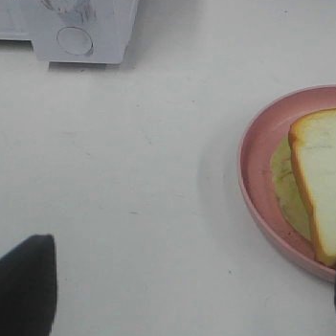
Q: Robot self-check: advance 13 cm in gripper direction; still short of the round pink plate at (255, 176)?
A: yes
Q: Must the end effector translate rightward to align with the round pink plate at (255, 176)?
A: yes
